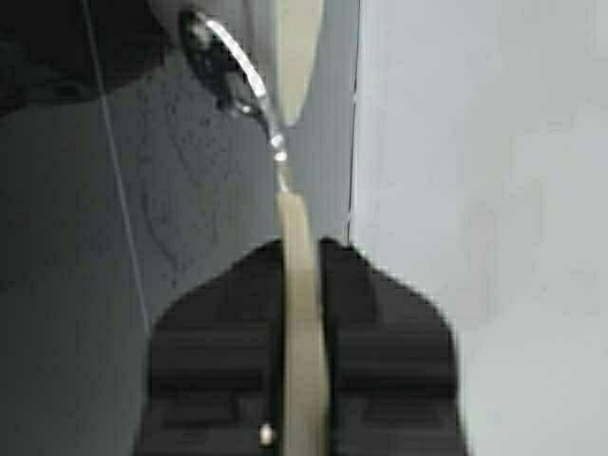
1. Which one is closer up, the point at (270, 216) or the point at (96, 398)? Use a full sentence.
Between the point at (270, 216) and the point at (96, 398), the one closer to the camera is the point at (96, 398).
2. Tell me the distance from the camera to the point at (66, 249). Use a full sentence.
Along the camera's viewing axis, the point at (66, 249) is 5.9 inches out.
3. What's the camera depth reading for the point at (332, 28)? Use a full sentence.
The distance from the camera to the point at (332, 28) is 18.7 inches.
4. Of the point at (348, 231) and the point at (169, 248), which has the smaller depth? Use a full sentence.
Between the point at (348, 231) and the point at (169, 248), the lens is nearest to the point at (169, 248).
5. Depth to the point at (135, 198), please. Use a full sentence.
From the lens, the point at (135, 198) is about 7.2 inches away.
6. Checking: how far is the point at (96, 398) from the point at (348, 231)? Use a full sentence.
distance from the point at (96, 398) to the point at (348, 231) is roughly 23.6 inches
